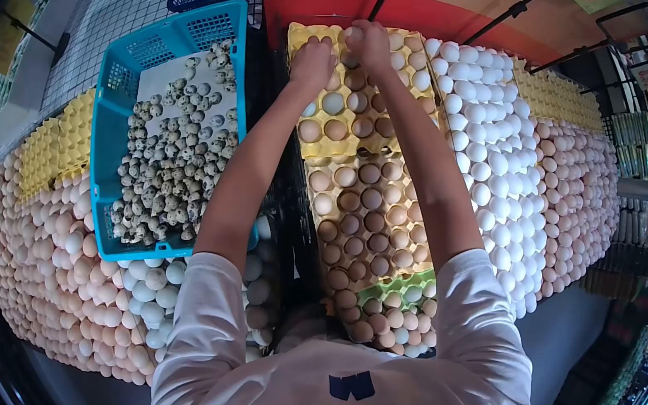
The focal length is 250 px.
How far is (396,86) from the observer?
0.334 metres

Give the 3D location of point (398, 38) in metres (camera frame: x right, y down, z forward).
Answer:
(0.155, -0.349, 0.438)

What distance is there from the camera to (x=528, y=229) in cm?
43.6

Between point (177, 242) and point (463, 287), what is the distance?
43.9cm

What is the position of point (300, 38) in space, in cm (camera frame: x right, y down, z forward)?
(-4.8, -32.3, 42.2)

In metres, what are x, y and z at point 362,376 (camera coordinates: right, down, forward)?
(0.045, 0.208, 0.248)

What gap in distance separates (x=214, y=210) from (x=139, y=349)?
46.8cm

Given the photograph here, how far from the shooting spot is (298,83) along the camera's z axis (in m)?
0.348

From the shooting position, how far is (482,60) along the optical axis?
44.0cm

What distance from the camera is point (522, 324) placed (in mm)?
501

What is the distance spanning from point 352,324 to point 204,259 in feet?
1.150

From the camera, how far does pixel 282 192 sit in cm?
56.5

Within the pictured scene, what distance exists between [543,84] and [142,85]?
1193 mm

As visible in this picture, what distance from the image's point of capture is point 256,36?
46.0 centimetres

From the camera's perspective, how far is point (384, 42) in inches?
13.80

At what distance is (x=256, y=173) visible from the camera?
30.4 centimetres

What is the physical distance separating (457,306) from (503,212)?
34.0cm
